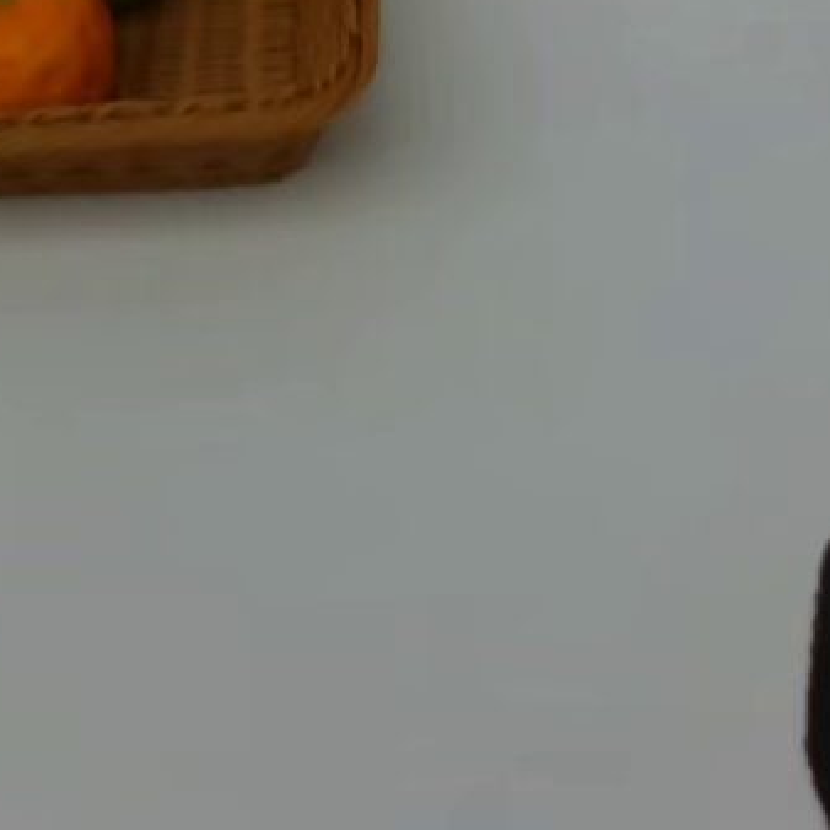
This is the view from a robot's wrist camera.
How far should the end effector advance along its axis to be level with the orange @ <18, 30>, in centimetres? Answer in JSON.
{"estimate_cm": 42.3}
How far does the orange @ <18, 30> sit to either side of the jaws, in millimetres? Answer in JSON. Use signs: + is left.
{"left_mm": 81}
